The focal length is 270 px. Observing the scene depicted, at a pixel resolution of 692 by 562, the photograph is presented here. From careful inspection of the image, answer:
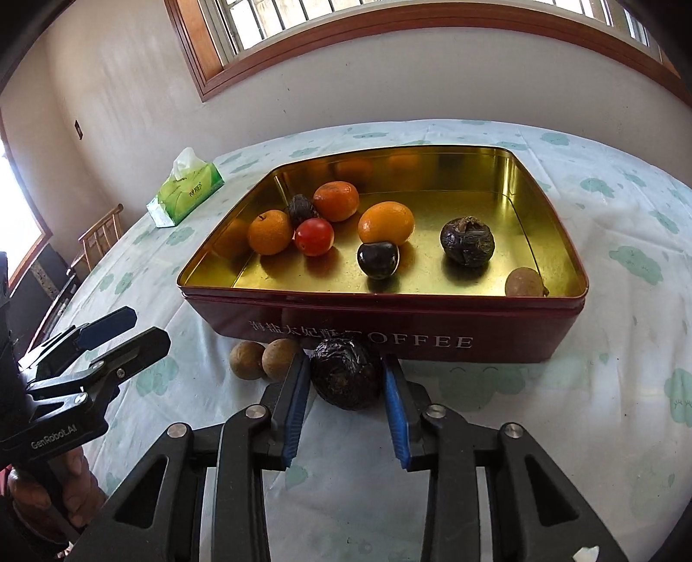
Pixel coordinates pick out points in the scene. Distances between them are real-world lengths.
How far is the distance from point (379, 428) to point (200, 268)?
161 millimetres

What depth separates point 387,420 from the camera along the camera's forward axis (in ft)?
0.384

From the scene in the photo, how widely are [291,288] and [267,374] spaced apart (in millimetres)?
77

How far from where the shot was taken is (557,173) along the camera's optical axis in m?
0.225

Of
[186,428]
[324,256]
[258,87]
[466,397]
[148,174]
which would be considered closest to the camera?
[186,428]

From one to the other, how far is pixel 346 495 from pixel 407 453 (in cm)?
5.9

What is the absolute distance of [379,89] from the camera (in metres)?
0.502

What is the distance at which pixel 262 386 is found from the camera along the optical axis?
14.6 cm

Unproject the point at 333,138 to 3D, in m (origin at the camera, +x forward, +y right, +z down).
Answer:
(0.449, -0.022, -0.300)

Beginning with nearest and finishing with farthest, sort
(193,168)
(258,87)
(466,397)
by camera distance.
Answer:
1. (466,397)
2. (193,168)
3. (258,87)

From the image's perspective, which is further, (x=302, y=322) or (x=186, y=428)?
(x=302, y=322)

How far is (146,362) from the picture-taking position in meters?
0.115

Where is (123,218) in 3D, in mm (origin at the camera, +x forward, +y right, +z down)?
(1801, -2112, -724)

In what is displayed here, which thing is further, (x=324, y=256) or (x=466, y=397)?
(x=324, y=256)

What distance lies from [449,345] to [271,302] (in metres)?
0.087

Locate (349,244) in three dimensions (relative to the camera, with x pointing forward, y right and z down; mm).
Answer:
(212, 4, -40)

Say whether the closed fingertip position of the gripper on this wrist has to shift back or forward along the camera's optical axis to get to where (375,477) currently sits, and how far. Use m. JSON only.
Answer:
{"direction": "back", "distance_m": 0.030}

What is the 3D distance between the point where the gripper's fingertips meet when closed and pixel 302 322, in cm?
3.2

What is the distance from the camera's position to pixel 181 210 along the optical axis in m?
0.377

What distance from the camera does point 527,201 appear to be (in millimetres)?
153

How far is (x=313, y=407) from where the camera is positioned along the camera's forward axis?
13.1cm

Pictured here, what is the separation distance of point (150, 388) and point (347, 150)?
1.356 feet

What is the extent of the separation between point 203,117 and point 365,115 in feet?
2.111

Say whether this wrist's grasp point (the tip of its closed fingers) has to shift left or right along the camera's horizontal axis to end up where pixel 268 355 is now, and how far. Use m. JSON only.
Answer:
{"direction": "left", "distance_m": 0.042}

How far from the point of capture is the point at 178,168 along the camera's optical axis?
362mm

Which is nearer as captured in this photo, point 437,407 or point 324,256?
point 437,407

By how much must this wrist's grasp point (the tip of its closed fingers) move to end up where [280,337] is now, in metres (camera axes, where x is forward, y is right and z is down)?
(0.026, -0.040, -0.010)
